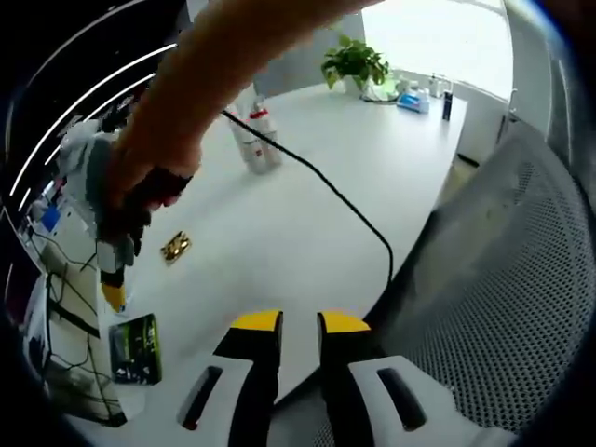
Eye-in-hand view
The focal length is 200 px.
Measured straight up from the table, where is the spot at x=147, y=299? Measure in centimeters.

0

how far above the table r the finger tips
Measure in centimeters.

10

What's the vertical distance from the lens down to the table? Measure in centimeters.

23

